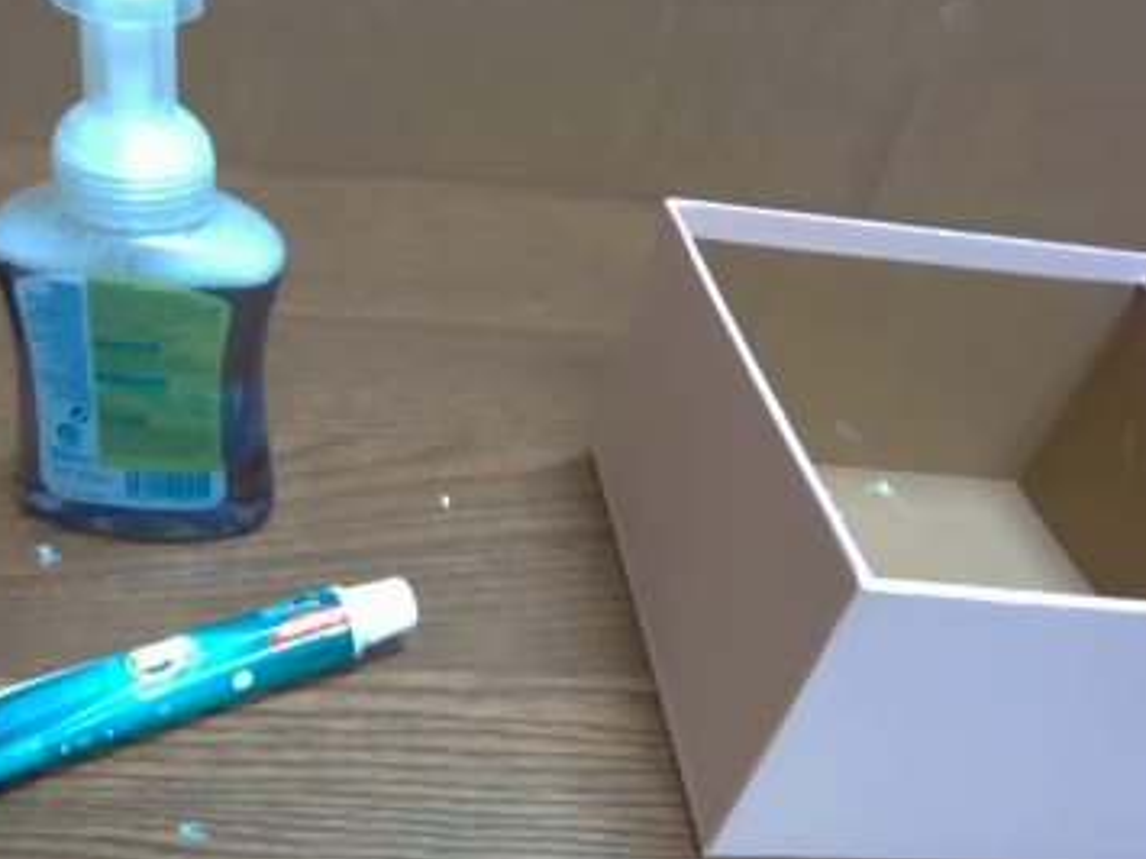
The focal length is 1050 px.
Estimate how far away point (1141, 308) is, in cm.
37.2
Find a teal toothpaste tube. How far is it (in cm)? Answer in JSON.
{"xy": [11, 734], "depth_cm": 26.6}
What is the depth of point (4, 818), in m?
0.26
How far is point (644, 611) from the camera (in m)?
0.34
